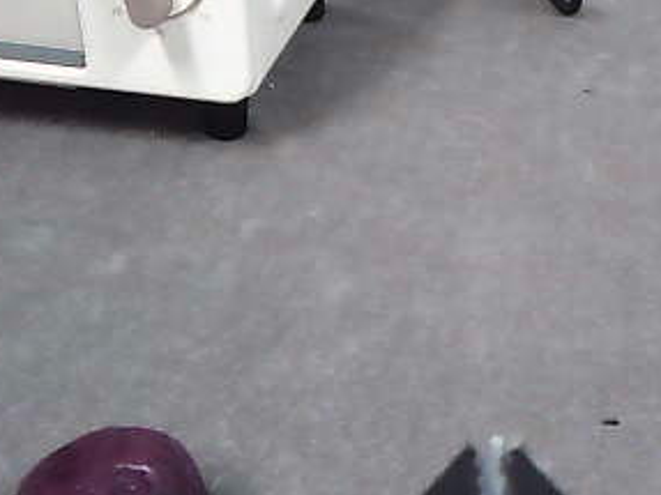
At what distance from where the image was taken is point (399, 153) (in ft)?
1.471

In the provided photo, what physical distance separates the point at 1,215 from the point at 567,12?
34.4cm

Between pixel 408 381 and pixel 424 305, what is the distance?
0.136 feet

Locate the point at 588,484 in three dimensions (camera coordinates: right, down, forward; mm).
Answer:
(72, 67, 286)

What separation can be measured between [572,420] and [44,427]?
15.2 cm

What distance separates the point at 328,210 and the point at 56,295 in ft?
0.342

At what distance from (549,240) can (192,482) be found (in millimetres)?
194

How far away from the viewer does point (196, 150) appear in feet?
1.462

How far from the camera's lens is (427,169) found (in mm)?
437

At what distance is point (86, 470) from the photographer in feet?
0.775

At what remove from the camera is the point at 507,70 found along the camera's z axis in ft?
1.728

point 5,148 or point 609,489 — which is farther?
point 5,148

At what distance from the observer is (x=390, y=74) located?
51.9 cm

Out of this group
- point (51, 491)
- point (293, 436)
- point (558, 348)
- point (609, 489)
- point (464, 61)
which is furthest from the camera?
point (464, 61)

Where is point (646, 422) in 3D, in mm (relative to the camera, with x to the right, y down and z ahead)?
(96, 54, 306)

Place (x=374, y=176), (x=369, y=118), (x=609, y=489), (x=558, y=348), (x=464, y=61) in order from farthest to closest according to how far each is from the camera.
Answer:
1. (x=464, y=61)
2. (x=369, y=118)
3. (x=374, y=176)
4. (x=558, y=348)
5. (x=609, y=489)

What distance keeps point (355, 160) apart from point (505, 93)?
104 mm

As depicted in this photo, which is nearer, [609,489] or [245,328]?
[609,489]

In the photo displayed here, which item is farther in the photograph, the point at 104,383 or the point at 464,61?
the point at 464,61

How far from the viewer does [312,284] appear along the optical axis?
367mm

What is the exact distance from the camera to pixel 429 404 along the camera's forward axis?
1.033 feet

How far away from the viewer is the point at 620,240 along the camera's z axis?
15.46 inches

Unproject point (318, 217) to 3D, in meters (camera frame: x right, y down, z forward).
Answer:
(-0.004, -0.011, 0.403)
